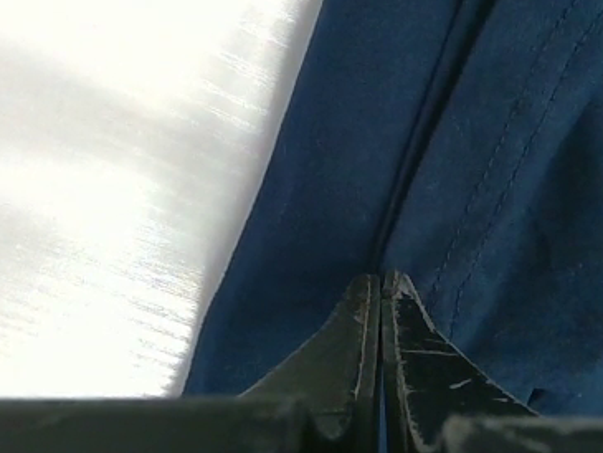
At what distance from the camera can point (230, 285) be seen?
0.166 metres

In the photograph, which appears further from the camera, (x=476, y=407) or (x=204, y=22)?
(x=204, y=22)

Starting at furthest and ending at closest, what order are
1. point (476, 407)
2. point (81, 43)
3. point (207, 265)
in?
1. point (207, 265)
2. point (81, 43)
3. point (476, 407)

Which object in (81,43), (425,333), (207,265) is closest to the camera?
(425,333)

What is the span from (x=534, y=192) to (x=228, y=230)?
7.9 centimetres

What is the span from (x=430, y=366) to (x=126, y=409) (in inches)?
2.41

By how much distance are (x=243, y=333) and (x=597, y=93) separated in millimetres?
110

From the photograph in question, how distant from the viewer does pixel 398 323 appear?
109mm

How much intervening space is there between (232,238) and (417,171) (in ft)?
0.162

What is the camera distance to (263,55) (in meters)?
0.153

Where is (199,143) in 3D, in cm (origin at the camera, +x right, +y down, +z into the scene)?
(-2.4, -2.0, 15.7)

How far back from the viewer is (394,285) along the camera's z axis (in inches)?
5.30

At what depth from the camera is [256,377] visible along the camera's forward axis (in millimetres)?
171

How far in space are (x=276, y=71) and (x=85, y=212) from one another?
56 mm

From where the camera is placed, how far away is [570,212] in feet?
0.542

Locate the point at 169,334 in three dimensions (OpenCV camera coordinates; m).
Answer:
(-0.033, 0.028, 0.171)

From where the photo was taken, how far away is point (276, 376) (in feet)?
0.295

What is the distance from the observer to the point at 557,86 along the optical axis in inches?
6.08

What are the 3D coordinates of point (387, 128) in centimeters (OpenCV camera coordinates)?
(2.1, -2.4, 15.5)

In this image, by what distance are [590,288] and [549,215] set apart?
2.3 cm

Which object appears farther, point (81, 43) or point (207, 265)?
point (207, 265)

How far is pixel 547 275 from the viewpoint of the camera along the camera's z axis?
0.168m

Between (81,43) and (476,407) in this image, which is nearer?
(476,407)
